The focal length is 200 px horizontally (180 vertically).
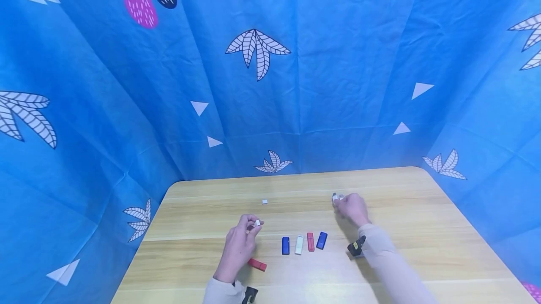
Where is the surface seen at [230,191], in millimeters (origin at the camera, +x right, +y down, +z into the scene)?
(-170, 170, 771)

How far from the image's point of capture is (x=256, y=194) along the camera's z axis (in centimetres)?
74.8

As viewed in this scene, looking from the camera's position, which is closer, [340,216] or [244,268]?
[244,268]

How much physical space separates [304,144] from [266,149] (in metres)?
0.137

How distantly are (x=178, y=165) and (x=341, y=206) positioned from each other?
1.989ft

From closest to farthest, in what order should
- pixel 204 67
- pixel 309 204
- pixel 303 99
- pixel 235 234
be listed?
pixel 235 234 → pixel 204 67 → pixel 303 99 → pixel 309 204

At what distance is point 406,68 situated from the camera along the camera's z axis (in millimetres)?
508

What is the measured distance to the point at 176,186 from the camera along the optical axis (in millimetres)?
806

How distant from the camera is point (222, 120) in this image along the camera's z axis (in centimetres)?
62.2

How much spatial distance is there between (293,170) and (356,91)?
1.262ft

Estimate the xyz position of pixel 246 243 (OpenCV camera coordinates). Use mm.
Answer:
(-62, 227, 447)

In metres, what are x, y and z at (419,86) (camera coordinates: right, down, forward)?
(0.395, -0.198, 0.543)

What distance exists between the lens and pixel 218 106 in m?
0.586

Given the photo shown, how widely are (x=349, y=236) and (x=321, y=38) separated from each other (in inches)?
23.59

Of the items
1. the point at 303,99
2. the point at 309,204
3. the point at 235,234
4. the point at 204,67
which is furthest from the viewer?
the point at 309,204

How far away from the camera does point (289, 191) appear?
2.439ft

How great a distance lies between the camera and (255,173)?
799 mm

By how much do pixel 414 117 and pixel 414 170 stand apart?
0.271 m

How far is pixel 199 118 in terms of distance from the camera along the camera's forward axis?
2.032 ft

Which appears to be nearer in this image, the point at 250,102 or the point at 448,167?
the point at 250,102

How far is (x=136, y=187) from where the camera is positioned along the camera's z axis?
63.9 centimetres

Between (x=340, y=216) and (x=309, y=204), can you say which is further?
(x=309, y=204)

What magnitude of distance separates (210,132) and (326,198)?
471 mm
